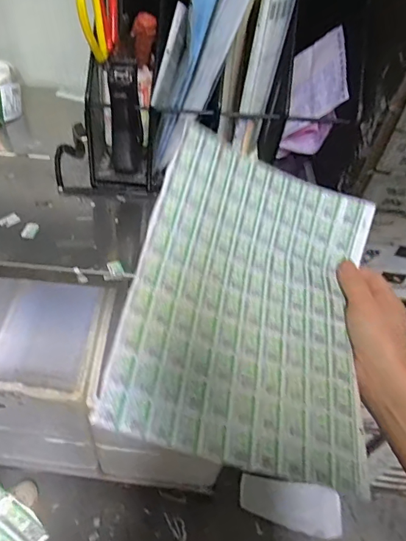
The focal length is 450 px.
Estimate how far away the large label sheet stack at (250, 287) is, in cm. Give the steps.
Endpoints: (302, 179), (219, 463)
True size: about 25.7 cm
Size in pixels = sqrt((302 - 219)^2 + (463 - 179)^2) = 296 px
Depth = focal length * true size / size in pixels = 450 * 25.7 / 296 = 39.1 cm
